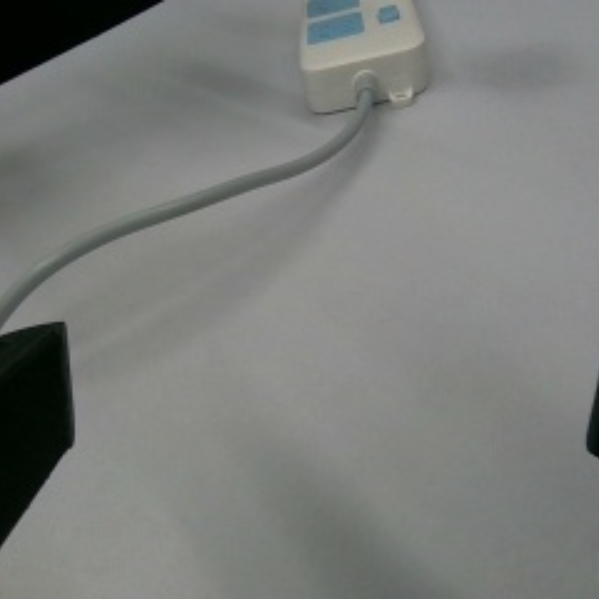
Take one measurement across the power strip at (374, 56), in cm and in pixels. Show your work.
Physical span ≈ 7.0 cm
Edge pixels: (300, 56), (425, 56)
Apparent span = 425 − 300 = 125 px
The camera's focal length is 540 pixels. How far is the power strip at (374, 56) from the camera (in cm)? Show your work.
Distance from the camera = focal length × physical span ÷ apparent span = 540 × 7.0 ÷ 125 = 30.2 cm
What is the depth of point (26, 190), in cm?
35.7
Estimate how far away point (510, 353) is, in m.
0.183
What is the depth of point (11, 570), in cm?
17.9
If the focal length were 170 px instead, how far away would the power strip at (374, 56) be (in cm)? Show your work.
Distance from the camera = focal length × physical span ÷ apparent span = 170 × 7.0 ÷ 125 = 9.5 cm
